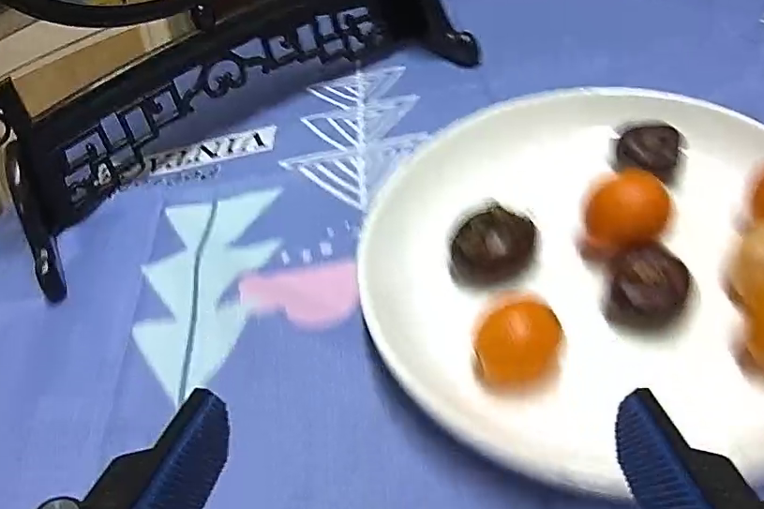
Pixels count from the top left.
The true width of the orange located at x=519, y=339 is 34 mm.
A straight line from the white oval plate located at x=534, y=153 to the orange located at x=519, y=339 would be 155 mm long.
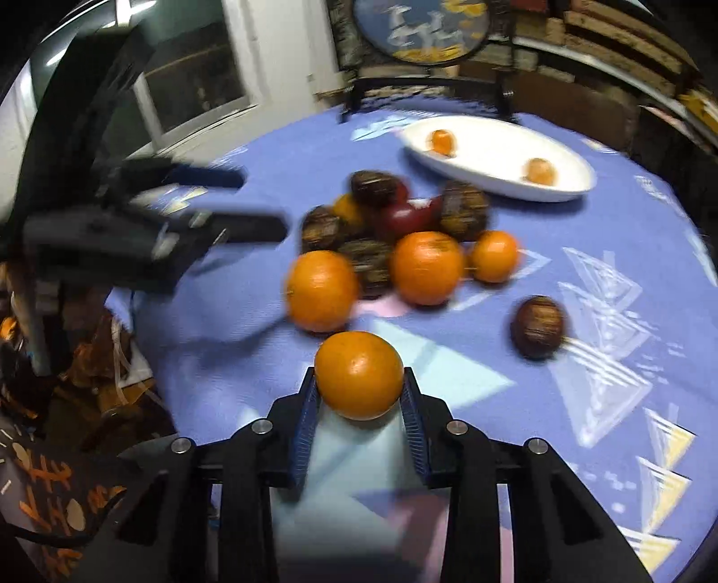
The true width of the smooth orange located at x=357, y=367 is 34 mm.
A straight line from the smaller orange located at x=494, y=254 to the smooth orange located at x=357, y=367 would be 121 mm long.
